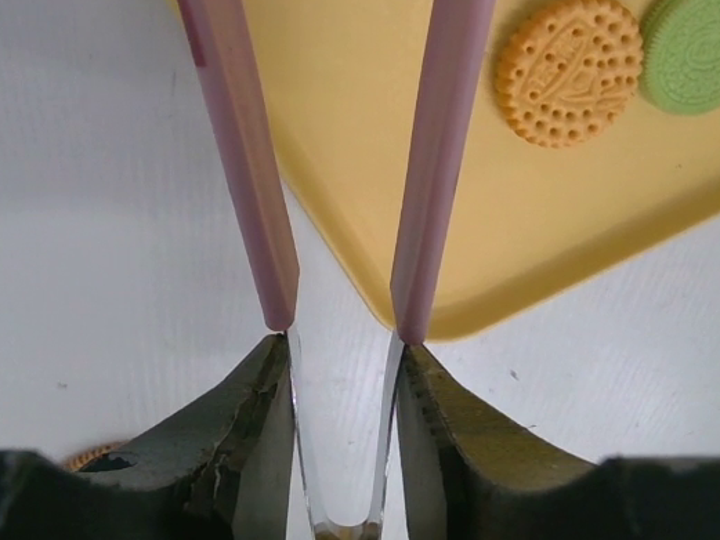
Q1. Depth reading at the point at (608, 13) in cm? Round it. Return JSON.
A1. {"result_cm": 18}

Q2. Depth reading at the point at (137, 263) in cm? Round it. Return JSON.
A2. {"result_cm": 22}

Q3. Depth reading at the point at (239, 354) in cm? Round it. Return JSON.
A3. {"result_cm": 25}

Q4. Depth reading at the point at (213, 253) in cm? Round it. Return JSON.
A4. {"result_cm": 22}

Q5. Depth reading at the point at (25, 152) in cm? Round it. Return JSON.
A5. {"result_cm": 19}

